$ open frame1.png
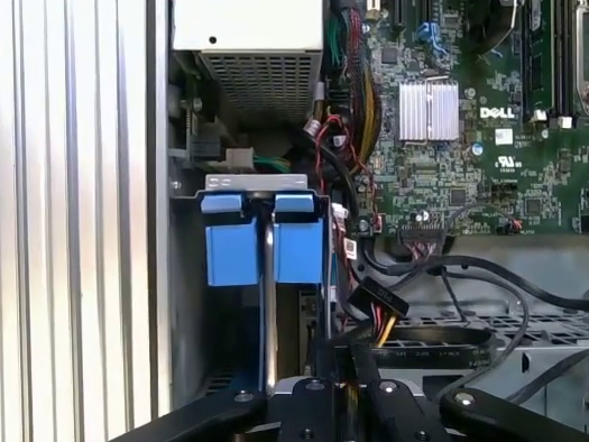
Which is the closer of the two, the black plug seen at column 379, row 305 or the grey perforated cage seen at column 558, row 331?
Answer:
black plug
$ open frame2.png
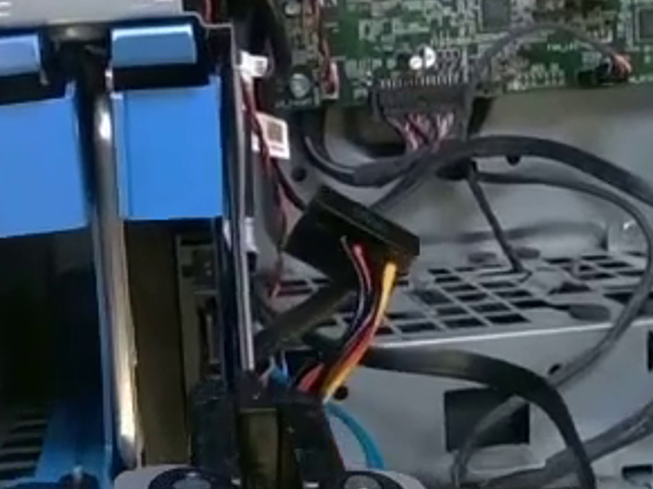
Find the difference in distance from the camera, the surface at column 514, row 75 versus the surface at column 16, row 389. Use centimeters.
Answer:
5.6
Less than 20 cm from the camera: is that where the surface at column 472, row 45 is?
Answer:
No
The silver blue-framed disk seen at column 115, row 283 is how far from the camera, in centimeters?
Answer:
18.3
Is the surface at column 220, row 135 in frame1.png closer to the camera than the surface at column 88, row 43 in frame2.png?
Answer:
No
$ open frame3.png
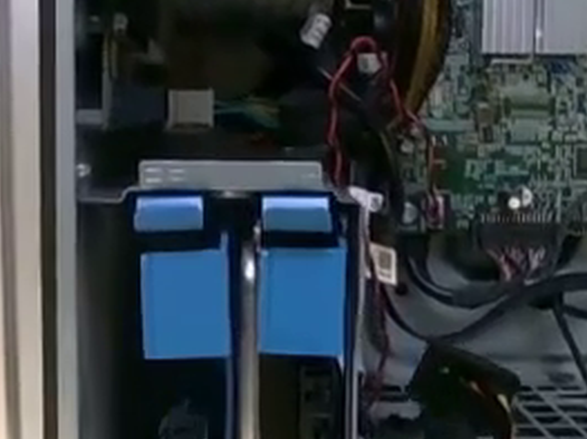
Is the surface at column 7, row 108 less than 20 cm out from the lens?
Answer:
No
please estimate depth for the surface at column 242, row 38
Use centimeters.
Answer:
34.5
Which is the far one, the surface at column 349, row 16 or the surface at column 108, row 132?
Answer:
surface at column 349, row 16
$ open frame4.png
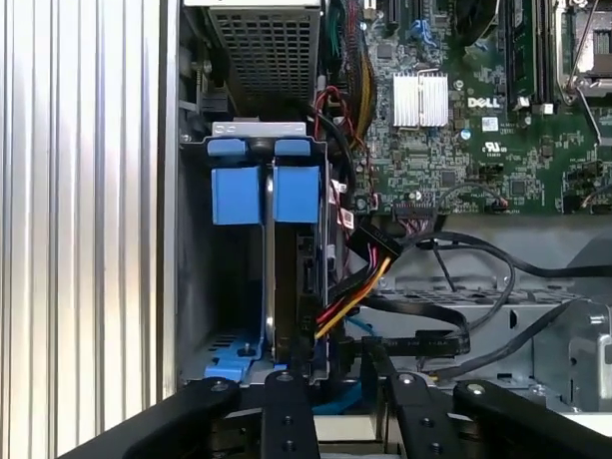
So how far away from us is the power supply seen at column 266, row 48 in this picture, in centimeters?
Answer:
22.0
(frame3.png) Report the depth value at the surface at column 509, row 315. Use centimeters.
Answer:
36.8
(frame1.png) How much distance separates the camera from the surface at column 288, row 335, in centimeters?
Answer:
20.0
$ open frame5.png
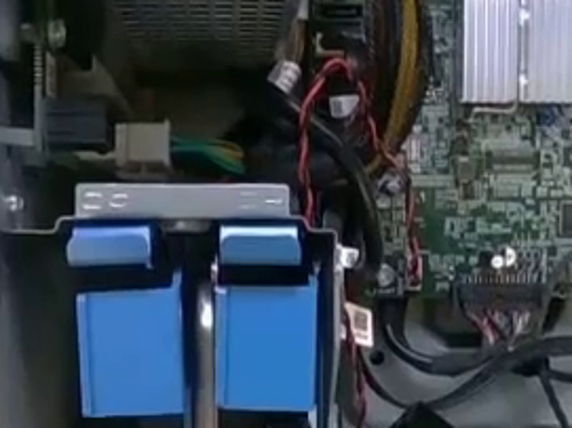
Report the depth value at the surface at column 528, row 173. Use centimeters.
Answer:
32.0
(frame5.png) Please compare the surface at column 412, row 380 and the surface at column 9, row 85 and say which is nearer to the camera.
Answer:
surface at column 9, row 85
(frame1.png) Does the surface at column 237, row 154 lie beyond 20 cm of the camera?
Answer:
Yes
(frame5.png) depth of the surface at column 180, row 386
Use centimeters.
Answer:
17.2
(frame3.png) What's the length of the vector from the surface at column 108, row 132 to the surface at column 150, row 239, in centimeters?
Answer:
3.2
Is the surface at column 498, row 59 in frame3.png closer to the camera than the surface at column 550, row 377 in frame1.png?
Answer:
No
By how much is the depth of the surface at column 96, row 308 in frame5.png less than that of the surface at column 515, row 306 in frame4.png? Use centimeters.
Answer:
7.4
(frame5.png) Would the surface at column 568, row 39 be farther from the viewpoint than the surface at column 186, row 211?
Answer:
Yes
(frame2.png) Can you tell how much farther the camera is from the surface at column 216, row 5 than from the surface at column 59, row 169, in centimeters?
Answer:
9.5
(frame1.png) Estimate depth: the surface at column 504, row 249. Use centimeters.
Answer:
34.6
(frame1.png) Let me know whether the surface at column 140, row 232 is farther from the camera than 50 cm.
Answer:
No
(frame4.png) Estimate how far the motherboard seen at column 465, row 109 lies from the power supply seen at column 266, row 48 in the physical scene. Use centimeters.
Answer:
18.9
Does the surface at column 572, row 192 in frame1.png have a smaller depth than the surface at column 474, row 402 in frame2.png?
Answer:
No
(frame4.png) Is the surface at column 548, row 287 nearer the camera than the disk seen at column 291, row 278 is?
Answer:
No
